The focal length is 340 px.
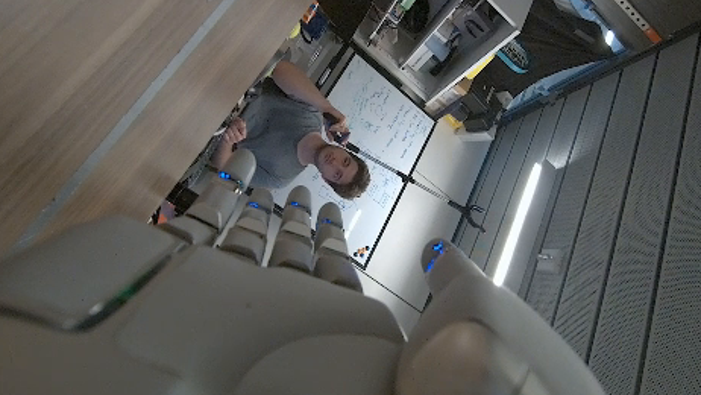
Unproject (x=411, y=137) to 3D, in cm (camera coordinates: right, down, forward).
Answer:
(46.9, -42.2, 251.8)

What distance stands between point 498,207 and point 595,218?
757 mm

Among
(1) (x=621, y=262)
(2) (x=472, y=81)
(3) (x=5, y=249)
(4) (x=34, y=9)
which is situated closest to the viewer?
(4) (x=34, y=9)

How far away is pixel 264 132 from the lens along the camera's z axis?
59.38 inches

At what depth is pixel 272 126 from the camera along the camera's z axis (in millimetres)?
1507

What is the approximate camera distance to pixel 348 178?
1.551 m

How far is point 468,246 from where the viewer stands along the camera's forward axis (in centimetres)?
254.1

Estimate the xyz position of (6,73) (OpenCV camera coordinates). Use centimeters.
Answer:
(-15.4, -5.2, 15.5)

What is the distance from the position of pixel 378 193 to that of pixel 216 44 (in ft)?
6.611

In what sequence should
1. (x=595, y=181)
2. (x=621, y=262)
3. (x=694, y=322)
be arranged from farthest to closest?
(x=595, y=181), (x=621, y=262), (x=694, y=322)

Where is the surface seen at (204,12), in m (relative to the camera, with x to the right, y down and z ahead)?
(-0.122, -0.143, 0.282)

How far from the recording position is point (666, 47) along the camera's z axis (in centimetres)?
192.0

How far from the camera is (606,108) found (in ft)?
6.924

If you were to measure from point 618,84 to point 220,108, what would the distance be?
2609 millimetres

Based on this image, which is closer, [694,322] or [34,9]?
[34,9]

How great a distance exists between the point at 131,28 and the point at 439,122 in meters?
2.788

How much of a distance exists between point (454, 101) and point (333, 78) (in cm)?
97.1

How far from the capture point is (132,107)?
0.884 feet

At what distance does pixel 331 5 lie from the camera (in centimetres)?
101.5

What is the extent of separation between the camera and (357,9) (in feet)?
3.114

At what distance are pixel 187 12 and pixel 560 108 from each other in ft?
9.482

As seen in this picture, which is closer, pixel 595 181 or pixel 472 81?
pixel 595 181

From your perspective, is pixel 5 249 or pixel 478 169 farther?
pixel 478 169
